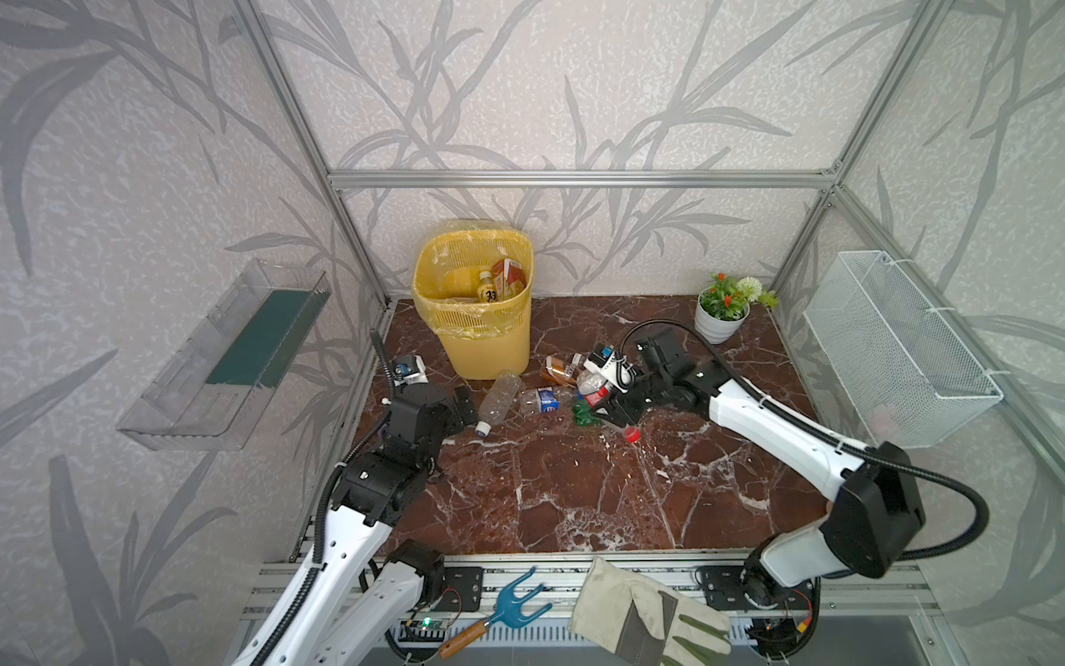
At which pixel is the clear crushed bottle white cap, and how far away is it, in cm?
(500, 400), 95.1 cm
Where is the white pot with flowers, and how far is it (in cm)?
(721, 308), 105.2 cm
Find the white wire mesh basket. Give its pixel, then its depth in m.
(916, 381), 0.632 m
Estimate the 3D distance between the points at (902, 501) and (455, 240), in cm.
90.4
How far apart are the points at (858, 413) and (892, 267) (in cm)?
28.8
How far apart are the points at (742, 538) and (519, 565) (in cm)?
44.5
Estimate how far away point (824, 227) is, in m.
1.036
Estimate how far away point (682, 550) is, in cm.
80.0
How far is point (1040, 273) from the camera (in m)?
0.582
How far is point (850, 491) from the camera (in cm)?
42.1
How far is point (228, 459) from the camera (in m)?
0.705
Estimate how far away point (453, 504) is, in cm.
85.7
